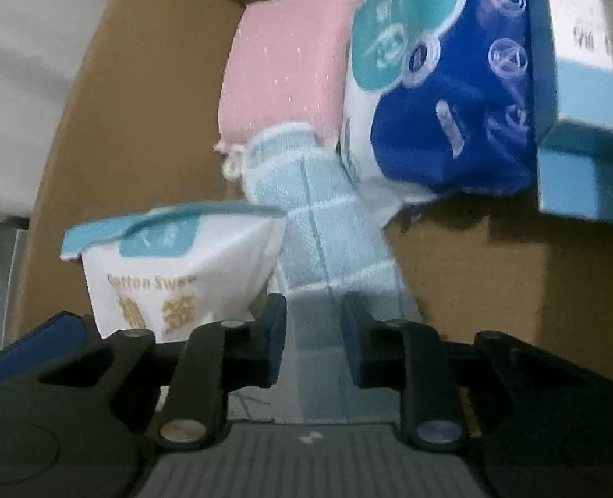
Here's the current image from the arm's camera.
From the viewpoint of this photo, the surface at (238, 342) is 9 centimetres away.
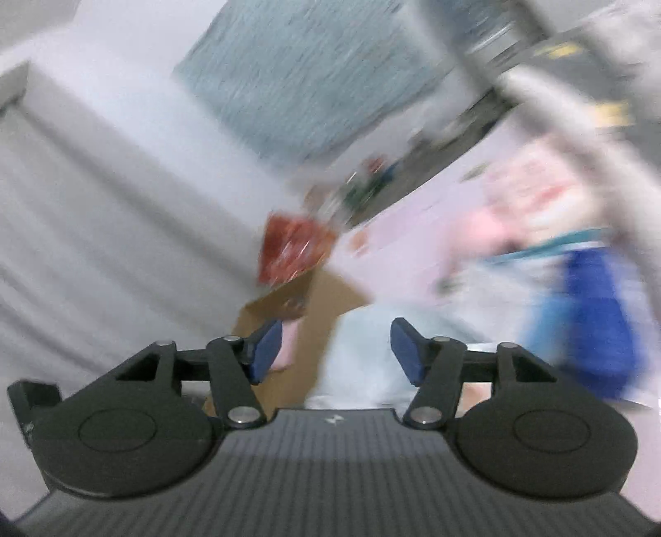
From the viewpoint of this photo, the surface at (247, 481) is 4 centimetres away.
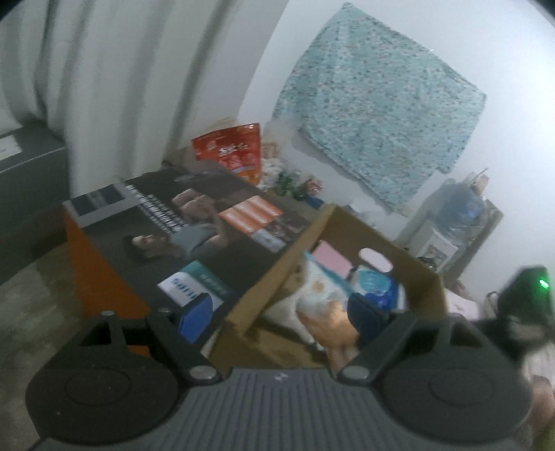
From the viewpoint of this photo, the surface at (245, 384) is 6 centimetres away.
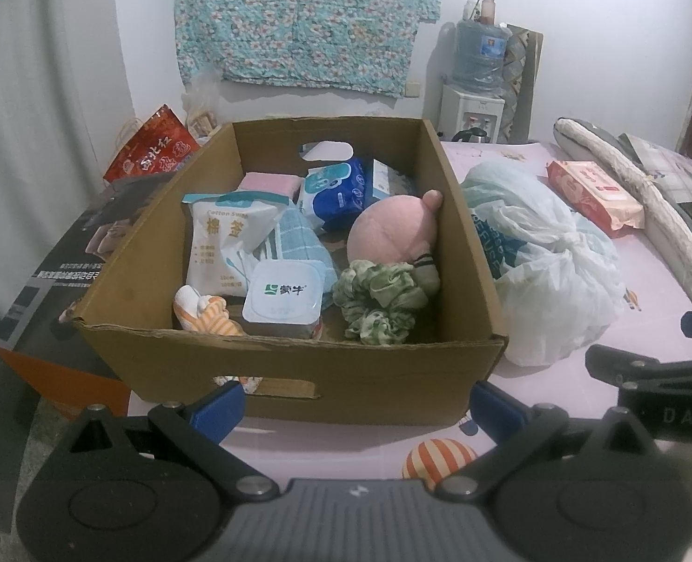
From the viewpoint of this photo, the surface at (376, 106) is 178 centimetres away.
